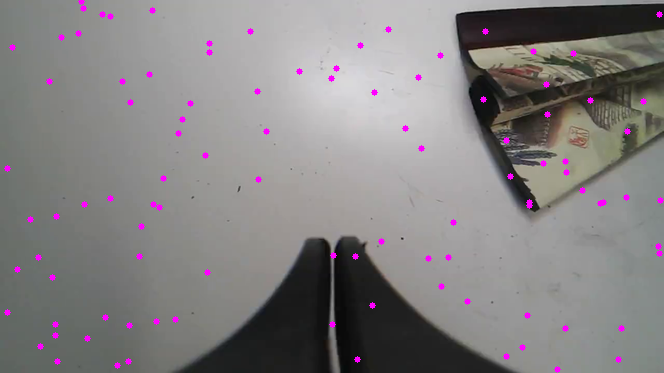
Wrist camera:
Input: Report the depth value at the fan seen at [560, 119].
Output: Approx. 301 mm
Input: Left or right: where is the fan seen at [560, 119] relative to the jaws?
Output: Right
